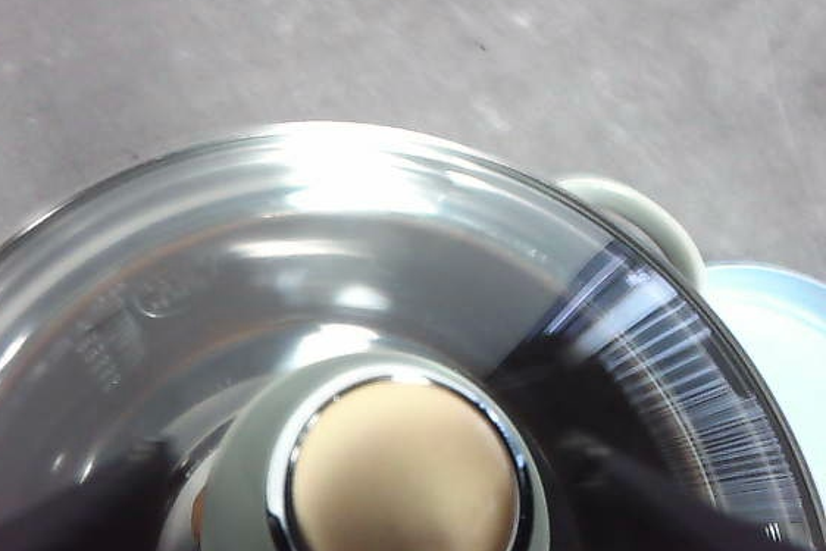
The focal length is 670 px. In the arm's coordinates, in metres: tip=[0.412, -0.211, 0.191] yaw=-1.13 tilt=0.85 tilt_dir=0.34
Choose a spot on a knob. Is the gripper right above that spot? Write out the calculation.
Knob: pixel (400, 513)
Spot straight below the gripper: (366, 454)
Error right in the image ≈ 0.003 m
Error up in the image ≈ -0.015 m
Image right, in the arm's axes = (cos(yaw), sin(yaw)) = (cos(-1.13), sin(-1.13)) = (0.427, -0.904)
Image up, in the arm's axes = (-sin(yaw), cos(yaw)) = (0.904, 0.427)
Move = error right × image right + error up × image up = 0.003 × (0.427, -0.904) + (-0.015) × (0.904, 0.427) = (-0.012, -0.009) m
Target = tip + move = (0.412, -0.211) + (-0.012, -0.009) = (0.400, -0.220) m
Length of the move = √((-0.012)² + (-0.009)²) = 0.015 m
Lined up (within 0.02 m)? 0.015 < 0.02, so yes
